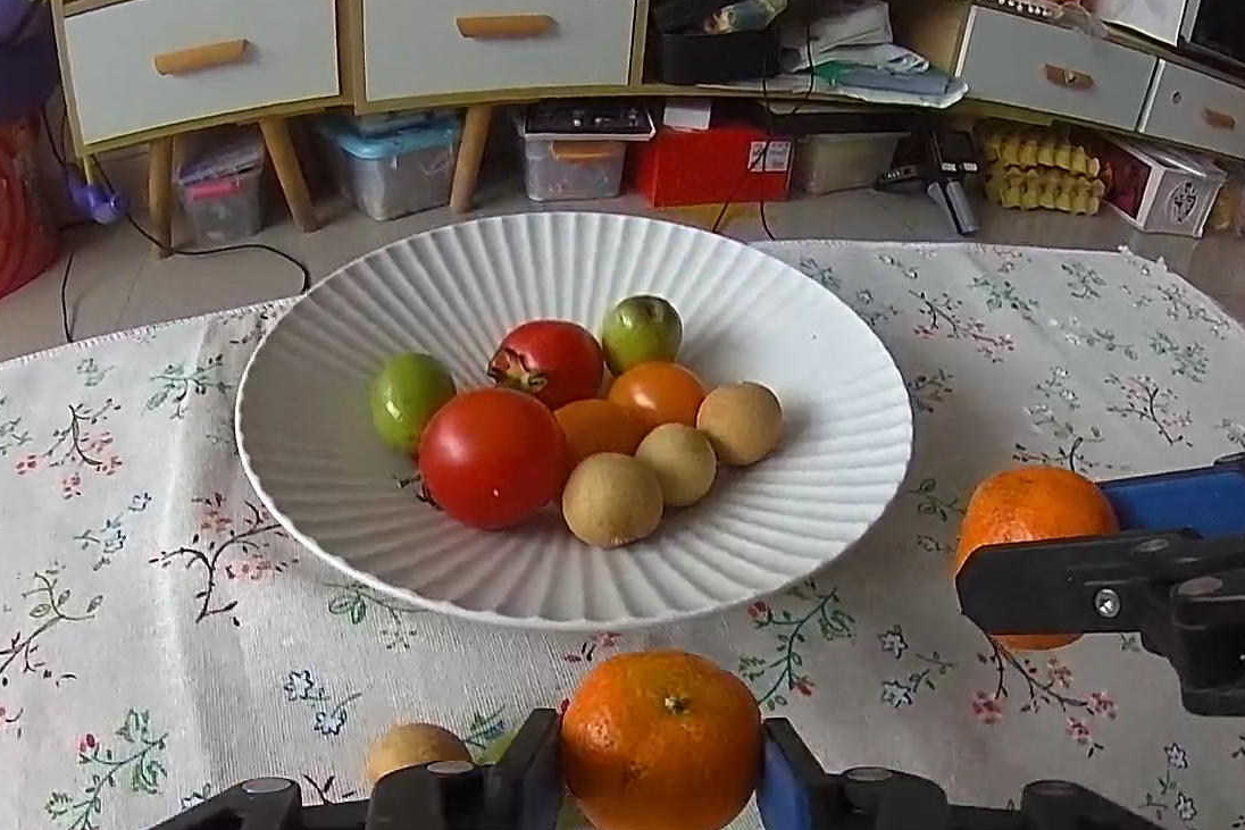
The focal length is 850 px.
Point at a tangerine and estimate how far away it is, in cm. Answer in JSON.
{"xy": [661, 732], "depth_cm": 13.4}
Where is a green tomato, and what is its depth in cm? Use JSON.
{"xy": [409, 388], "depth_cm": 24.0}
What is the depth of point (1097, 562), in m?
0.13
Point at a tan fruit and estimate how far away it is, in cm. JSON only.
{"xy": [611, 496], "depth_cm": 21.8}
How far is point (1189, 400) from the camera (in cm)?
36.2
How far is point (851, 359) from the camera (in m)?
0.28
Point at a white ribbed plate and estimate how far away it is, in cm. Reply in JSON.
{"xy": [446, 292], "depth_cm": 29.8}
